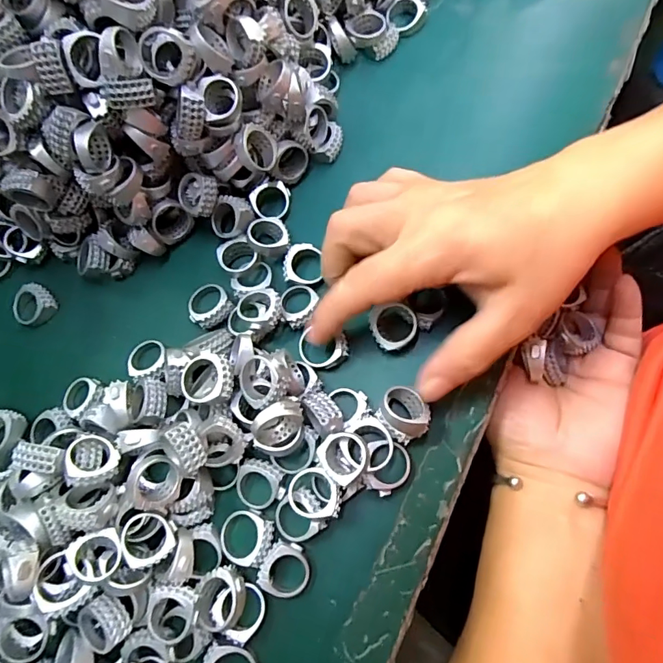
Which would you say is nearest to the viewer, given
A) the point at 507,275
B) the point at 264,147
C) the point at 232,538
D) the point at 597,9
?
the point at 507,275

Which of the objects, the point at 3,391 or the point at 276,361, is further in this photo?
the point at 3,391

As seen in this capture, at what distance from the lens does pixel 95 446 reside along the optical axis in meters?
0.226

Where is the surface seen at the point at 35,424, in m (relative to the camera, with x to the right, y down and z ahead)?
(-0.156, 0.049, 0.247)

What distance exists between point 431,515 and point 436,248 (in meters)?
0.123

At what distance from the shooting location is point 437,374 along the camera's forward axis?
21.2 cm

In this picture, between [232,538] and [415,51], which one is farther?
[415,51]

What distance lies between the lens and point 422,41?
297 millimetres

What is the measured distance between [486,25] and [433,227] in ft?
0.594

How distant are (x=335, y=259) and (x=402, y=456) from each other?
0.328ft

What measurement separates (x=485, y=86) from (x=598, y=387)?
0.186 metres

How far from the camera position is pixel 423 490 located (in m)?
0.225

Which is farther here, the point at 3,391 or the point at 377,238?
the point at 3,391

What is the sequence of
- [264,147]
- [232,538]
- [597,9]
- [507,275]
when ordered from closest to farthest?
[507,275] < [232,538] < [264,147] < [597,9]

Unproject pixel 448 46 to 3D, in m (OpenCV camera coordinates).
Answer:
(0.072, -0.176, 0.294)

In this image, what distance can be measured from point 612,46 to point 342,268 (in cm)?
21.7

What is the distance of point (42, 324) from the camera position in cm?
27.2

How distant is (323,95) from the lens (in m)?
0.270

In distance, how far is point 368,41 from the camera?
287 mm

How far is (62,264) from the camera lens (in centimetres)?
28.3

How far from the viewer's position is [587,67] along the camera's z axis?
0.918ft

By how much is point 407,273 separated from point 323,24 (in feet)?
0.614

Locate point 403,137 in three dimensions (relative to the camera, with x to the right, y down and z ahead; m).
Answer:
(0.043, -0.116, 0.283)
